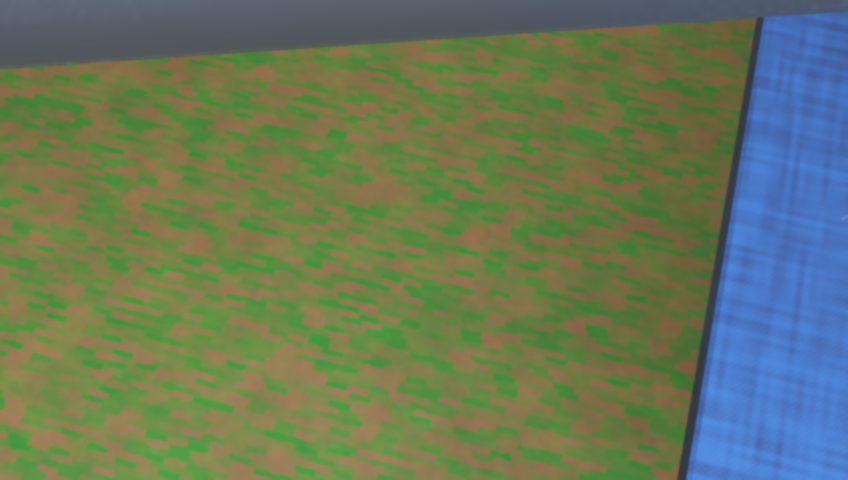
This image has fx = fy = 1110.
* **distance from camera to the spot at x=80, y=59 (cm):** 21.0
* **viewer distance to the spot at x=196, y=185 (cm):** 161.7
* **distance the spot at x=219, y=28 to the spot at x=80, y=59 (cm):** 3.7
* **lens-to-spot at x=681, y=8 distance (cm):** 16.0
* **the spot at x=219, y=28 depth (from camera) (cm):** 18.8
* **Euclidean distance the spot at x=564, y=54 to the spot at x=261, y=37 (cm):** 159.0
* **est. distance the spot at x=196, y=185 to the spot at x=14, y=26 (cm):** 143.9
* **the spot at x=564, y=54 or the spot at x=14, y=26 in front:** spot at x=14, y=26
